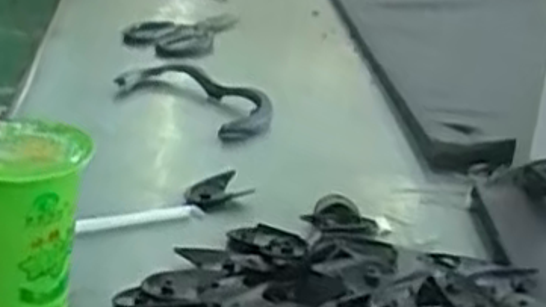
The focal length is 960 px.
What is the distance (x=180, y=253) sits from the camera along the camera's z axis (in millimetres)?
731

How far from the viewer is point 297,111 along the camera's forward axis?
3.552ft

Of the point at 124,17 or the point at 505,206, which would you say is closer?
the point at 505,206

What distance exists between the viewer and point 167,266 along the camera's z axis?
0.72m

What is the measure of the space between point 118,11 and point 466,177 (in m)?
0.56

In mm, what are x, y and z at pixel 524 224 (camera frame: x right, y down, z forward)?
(212, 60, 809)

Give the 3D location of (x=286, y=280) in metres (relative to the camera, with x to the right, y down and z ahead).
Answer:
(0.010, 0.092, 0.699)

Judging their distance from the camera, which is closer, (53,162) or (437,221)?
(53,162)

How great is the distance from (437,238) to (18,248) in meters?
0.35

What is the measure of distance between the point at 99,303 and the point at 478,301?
0.27 meters

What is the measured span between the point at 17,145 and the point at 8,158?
0.52 inches

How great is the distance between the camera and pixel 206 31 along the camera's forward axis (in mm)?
1172

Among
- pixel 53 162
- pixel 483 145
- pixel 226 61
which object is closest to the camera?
pixel 53 162

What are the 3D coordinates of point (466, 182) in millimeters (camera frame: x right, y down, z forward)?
(184, 27, 910)

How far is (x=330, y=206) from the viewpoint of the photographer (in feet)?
2.69

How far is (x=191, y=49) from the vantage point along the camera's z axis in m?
1.16

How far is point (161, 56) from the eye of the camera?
1088mm

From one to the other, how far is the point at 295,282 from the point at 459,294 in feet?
0.39

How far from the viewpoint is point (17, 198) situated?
1.892ft

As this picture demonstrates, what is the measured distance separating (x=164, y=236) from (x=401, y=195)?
0.755 ft

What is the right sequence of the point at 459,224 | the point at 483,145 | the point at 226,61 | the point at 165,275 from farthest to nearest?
the point at 226,61 → the point at 483,145 → the point at 459,224 → the point at 165,275

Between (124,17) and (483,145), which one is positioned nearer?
(483,145)

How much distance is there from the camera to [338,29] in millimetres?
1210
